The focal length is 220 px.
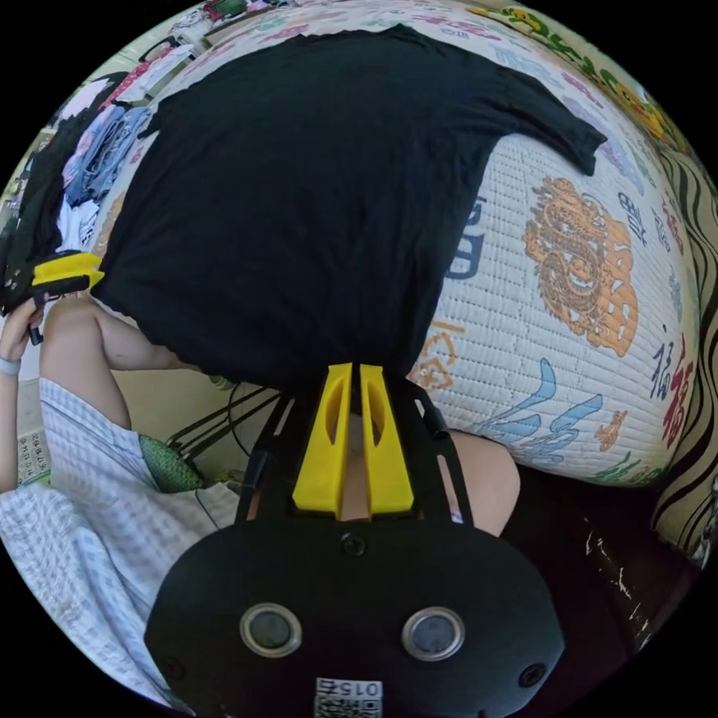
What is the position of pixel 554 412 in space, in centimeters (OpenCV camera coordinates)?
(17.6, 4.5, 15.2)

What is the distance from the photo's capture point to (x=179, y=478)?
0.759ft

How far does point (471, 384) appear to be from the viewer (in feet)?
0.519

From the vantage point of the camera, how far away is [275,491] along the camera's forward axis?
2.30 inches

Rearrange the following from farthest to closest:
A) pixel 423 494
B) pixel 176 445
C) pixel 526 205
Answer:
pixel 176 445 → pixel 526 205 → pixel 423 494

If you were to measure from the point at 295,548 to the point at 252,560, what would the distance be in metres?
0.012

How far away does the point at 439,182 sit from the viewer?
0.144 meters

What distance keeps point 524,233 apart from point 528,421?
16.1 cm

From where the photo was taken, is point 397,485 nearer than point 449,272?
Yes

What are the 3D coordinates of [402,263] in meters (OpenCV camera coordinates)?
(0.033, -0.072, 0.160)

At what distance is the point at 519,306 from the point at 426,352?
3.41 inches

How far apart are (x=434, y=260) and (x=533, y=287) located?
0.287ft

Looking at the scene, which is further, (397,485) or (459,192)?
(459,192)

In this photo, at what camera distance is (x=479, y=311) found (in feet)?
0.499

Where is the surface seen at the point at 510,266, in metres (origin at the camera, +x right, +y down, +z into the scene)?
(0.121, -0.076, 0.148)

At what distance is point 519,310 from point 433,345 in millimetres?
78

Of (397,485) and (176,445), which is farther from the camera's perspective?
(176,445)

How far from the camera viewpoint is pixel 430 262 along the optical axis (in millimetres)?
153

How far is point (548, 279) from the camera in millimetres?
143

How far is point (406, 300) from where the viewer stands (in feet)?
0.528

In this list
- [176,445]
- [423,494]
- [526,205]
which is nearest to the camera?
[423,494]

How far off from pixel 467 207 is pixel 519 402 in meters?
0.163

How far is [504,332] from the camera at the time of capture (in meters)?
0.150
